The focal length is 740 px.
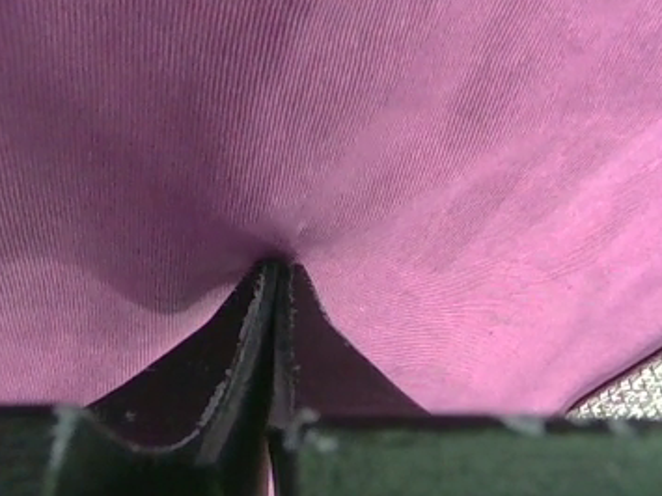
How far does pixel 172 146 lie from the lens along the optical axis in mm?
112

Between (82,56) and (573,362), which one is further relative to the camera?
(573,362)

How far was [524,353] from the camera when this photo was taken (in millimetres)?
233

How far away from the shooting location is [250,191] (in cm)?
12.6

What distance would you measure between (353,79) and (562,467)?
86 millimetres

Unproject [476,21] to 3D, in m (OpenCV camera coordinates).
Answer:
(0.022, -0.034, 0.109)

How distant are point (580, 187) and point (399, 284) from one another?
0.045 meters

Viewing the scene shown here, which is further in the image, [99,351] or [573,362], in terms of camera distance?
[573,362]

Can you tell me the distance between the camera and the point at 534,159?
144 mm

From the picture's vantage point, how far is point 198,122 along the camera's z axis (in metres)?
0.109

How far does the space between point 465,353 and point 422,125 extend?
0.108m

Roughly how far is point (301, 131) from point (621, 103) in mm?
63

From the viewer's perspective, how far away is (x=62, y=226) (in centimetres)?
12.0

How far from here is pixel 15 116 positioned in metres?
0.098

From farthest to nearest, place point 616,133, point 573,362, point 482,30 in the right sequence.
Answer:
point 573,362 > point 616,133 > point 482,30

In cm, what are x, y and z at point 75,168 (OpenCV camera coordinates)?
(-3.9, -1.2, 11.0)

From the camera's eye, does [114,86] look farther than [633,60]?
No

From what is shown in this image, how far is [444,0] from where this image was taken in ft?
0.340

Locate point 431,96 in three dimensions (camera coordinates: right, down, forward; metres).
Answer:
(0.017, -0.025, 0.120)

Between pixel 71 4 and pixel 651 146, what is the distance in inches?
4.70

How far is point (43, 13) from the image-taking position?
0.087 metres

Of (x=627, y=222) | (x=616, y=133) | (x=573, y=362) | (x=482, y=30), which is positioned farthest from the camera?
(x=573, y=362)

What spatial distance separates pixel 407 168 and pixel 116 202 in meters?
0.052
